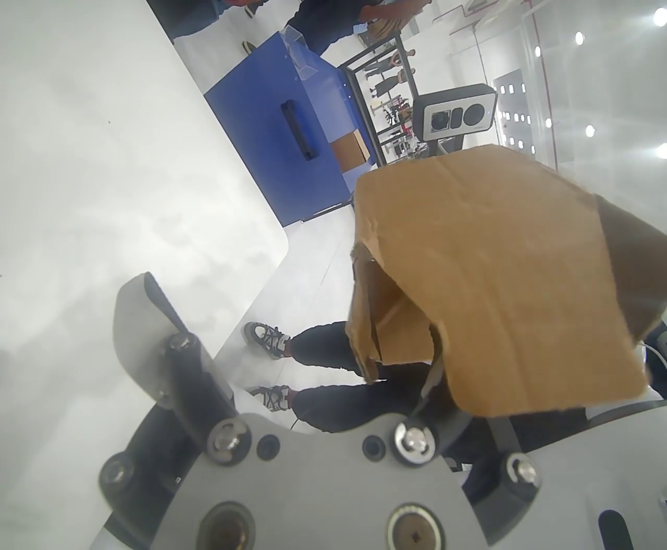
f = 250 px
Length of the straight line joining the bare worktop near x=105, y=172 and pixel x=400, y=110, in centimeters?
Roughly 534.1 cm in a straight line.
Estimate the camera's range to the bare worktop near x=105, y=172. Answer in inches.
It's roughly 11.8 in from the lens.
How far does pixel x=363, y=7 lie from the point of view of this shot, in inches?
I'd say 55.2 in.
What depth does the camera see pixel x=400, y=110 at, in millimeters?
Its depth is about 4475 mm.
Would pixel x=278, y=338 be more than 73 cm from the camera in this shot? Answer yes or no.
Yes
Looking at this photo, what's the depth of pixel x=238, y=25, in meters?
Somewhere near 1.827 m.
